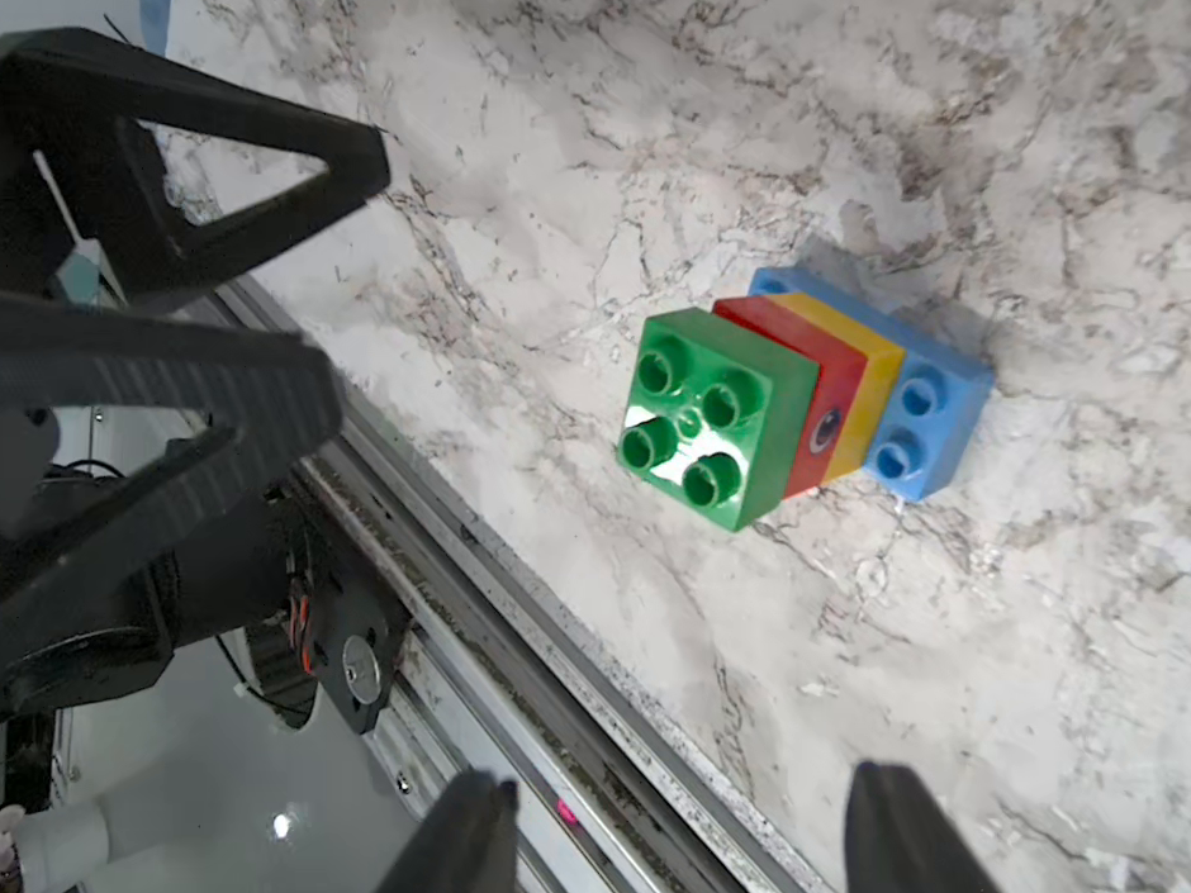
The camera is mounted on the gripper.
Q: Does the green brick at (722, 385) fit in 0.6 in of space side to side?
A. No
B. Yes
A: A
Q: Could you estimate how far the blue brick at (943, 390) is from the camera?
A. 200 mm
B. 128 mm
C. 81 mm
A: A
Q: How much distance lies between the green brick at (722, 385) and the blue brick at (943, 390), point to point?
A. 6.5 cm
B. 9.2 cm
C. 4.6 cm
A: A
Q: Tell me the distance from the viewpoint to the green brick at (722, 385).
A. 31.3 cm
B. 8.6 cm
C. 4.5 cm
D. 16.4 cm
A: D
